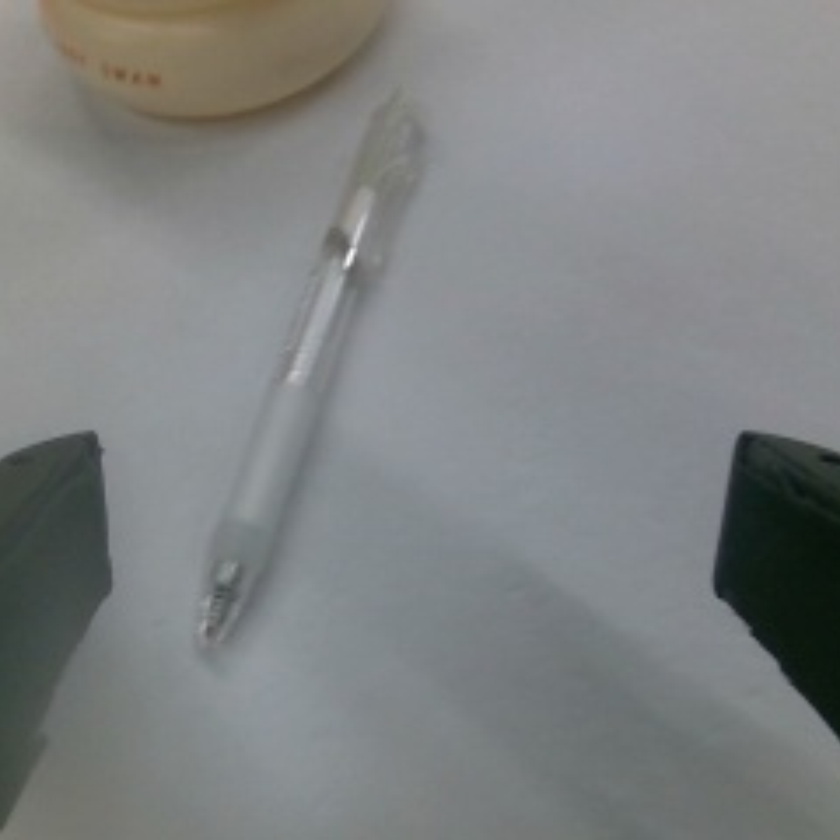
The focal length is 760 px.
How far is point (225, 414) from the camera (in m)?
0.166
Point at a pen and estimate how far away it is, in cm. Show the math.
Location: (302, 372)
Edge pixels: (279, 364), (331, 384)
Apparent size = √((331 − 279)² + (384 − 364)²) = 56 px
Actual size ≈ 1.3 cm
Distance from the camera = focal length × actual size ÷ apparent size = 760 × 1.3 ÷ 56 = 17.6 cm
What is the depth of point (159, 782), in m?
0.132
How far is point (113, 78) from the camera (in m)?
0.198
